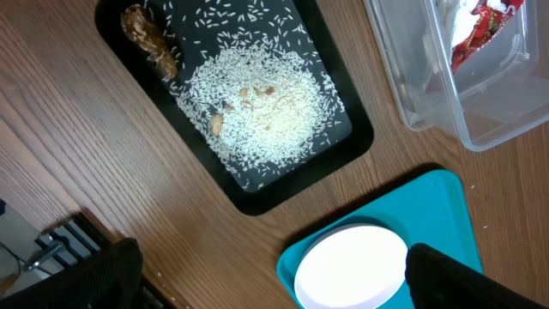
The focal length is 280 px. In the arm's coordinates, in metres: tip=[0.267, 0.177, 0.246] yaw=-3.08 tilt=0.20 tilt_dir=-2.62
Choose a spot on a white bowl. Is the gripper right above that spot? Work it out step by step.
White bowl: pixel (349, 277)
Where the gripper would land: (237, 108)
Offset right in the image ≈ 0.172 m
Offset up in the image ≈ -0.284 m
Image right, in the arm's axes = (cos(yaw), sin(yaw)) = (cos(-3.08), sin(-3.08)) = (-0.998, -0.062)
Image up, in the arm's axes = (-sin(yaw), cos(yaw)) = (0.062, -0.998)
Move = offset right × image right + offset up × image up = 0.172 × (-0.998, -0.062) + (-0.284) × (0.062, -0.998) = (-0.189, 0.273) m
Goal = tip + move = (0.267, 0.177) + (-0.189, 0.273) = (0.078, 0.450) m
Length of the move = √((-0.189)² + 0.273²) = 0.332 m
Lined up (within 0.02 m)? 0.332 ≥ 0.02, so no
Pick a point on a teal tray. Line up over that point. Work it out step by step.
Teal tray: pixel (422, 211)
Where the gripper would land: (237, 108)
Offset right in the image ≈ 0.281 m
Offset up in the image ≈ -0.170 m
Image right, in the arm's axes = (cos(yaw), sin(yaw)) = (cos(-3.08), sin(-3.08)) = (-0.998, -0.062)
Image up, in the arm's axes = (-sin(yaw), cos(yaw)) = (0.062, -0.998)
Move = offset right × image right + offset up × image up = 0.281 × (-0.998, -0.062) + (-0.170) × (0.062, -0.998) = (-0.291, 0.152) m
Goal = tip + move = (0.267, 0.177) + (-0.291, 0.152) = (-0.024, 0.329) m
Length of the move = √((-0.291)² + 0.152²) = 0.328 m
Lined up before the move (within 0.02 m)? 0.328 ≥ 0.02, so no
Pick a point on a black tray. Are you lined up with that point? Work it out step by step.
Black tray: pixel (254, 202)
Where the gripper would land: (237, 108)
Offset right in the image ≈ 0.017 m
Offset up in the image ≈ -0.123 m
Image right, in the arm's axes = (cos(yaw), sin(yaw)) = (cos(-3.08), sin(-3.08)) = (-0.998, -0.062)
Image up, in the arm's axes = (-sin(yaw), cos(yaw)) = (0.062, -0.998)
Move = offset right × image right + offset up × image up = 0.017 × (-0.998, -0.062) + (-0.123) × (0.062, -0.998) = (-0.025, 0.122) m
Goal = tip + move = (0.267, 0.177) + (-0.025, 0.122) = (0.242, 0.299) m
Length of the move = √((-0.025)² + 0.122²) = 0.125 m
Lined up (within 0.02 m)? 0.125 ≥ 0.02, so no
